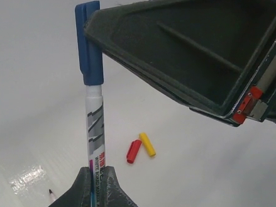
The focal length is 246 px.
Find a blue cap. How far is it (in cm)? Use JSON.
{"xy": [89, 44], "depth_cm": 11.7}
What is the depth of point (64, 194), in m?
0.100
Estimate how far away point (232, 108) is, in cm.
12.2
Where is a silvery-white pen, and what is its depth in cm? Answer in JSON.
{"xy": [95, 135], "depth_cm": 12.8}
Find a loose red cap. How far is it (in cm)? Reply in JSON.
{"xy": [133, 151], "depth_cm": 38.4}
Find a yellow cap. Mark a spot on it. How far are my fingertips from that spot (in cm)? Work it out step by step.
Where the fingertips would meet: at (98, 172), depth ~ 14.8 cm
Yellow cap: at (147, 144), depth ~ 39.8 cm
Ahead = object depth - fingertip depth = 39.8 - 14.8 = 25.0 cm
Right of the fingertips ~ 6.5 cm
Down from the fingertips ~ -0.3 cm
Straight-line distance = sqrt(ahead**2 + right**2 + down**2) = sqrt(25.0**2 + 6.5**2 + (-0.3)**2) = 25.8 cm
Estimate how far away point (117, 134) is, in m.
0.403
